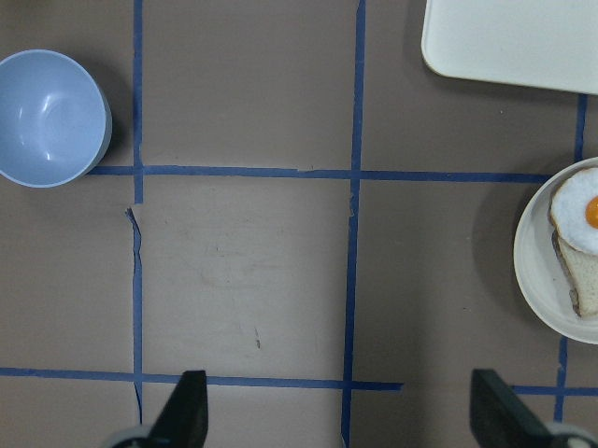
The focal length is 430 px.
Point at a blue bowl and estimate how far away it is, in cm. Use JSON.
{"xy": [54, 109], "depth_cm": 46.6}
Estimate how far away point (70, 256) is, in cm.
48.7
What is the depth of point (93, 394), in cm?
49.9
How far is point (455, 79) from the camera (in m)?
0.464
